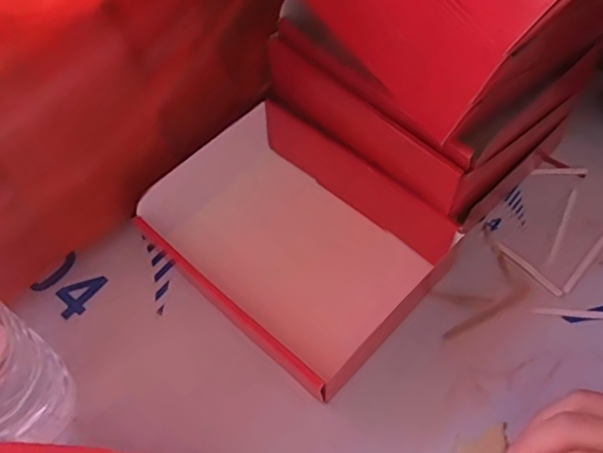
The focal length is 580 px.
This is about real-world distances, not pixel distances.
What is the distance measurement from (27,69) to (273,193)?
189 mm

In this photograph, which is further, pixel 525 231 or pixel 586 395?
pixel 525 231

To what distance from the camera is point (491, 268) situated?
394mm

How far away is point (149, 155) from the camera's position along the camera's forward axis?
394 mm

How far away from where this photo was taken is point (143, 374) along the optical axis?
36.4cm

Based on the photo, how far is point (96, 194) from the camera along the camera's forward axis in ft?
1.294

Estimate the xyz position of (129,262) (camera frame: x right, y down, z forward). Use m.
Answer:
(-0.123, 0.026, 0.413)

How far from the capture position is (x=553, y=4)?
23.0cm

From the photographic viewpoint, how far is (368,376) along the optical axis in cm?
35.5

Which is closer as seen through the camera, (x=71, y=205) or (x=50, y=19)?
(x=50, y=19)

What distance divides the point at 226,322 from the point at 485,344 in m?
0.166

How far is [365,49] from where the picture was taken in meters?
0.326

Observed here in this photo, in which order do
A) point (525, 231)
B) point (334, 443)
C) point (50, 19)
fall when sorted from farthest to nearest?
1. point (525, 231)
2. point (334, 443)
3. point (50, 19)

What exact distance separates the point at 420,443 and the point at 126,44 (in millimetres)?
285

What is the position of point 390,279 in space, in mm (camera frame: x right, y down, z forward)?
(60, 36, 391)

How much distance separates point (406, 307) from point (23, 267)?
0.264 m

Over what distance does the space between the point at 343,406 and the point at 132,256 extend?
7.26 inches

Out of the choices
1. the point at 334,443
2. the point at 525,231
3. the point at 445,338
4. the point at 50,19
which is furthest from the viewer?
the point at 525,231

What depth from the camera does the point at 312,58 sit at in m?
0.391

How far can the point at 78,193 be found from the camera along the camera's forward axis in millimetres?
385

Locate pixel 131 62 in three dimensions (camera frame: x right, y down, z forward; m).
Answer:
(-0.100, -0.097, 0.340)

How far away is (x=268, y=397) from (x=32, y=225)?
7.63 inches

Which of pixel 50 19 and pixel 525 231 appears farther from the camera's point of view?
pixel 525 231
